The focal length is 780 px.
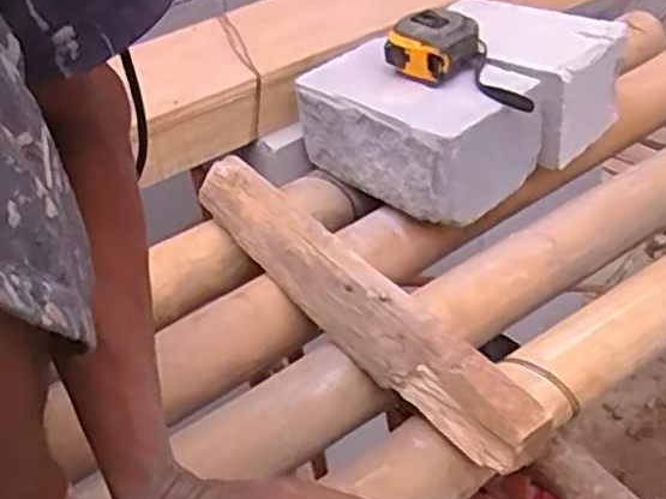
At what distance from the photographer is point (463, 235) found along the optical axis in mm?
701

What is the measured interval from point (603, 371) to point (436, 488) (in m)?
0.158

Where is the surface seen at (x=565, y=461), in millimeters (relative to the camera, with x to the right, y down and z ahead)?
(167, 152, 575)

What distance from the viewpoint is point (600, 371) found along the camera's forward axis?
58.1 centimetres

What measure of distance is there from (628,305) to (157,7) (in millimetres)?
455

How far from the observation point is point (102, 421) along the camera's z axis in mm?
389

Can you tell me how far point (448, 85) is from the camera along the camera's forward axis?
663 mm

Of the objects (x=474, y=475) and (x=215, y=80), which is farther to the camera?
(x=215, y=80)

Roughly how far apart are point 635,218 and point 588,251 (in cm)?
6.5

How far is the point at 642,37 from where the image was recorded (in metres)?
0.917

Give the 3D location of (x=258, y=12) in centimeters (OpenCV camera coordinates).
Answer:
(-8.2, -26.1, 85.7)

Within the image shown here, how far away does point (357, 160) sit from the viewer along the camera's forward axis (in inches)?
27.21

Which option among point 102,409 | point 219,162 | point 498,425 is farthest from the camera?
point 219,162

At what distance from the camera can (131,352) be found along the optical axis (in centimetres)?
38.7

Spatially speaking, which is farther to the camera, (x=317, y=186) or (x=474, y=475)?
(x=317, y=186)

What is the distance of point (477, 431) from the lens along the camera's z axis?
506 millimetres

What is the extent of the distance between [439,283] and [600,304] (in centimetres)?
12.3

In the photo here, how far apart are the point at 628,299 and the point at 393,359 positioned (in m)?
0.197

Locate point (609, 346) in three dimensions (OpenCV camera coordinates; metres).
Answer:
(0.206, 0.072, 0.595)

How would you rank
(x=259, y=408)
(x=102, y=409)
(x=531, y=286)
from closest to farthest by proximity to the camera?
1. (x=102, y=409)
2. (x=259, y=408)
3. (x=531, y=286)

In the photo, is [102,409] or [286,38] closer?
[102,409]

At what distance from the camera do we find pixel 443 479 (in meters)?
0.522

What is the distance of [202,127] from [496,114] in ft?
0.896
